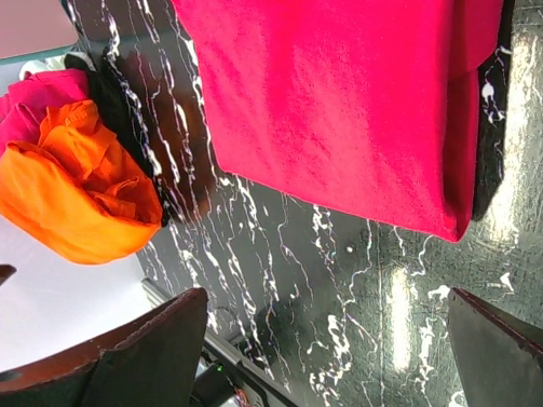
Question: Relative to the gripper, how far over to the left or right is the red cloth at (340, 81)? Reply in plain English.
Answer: To be in line with the red cloth at (340, 81), the fingertips should slide 0.008 m to the right.

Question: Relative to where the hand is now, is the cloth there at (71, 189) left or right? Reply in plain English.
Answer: To center on the cloth there at (71, 189), the arm must translate left.

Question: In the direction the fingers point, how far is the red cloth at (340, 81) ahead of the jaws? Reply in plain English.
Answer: Counting only the direction the gripper points, the red cloth at (340, 81) is ahead of the jaw tips by 0.114 m.

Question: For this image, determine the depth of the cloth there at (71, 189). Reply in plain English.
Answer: The depth of the cloth there at (71, 189) is 0.477 m.

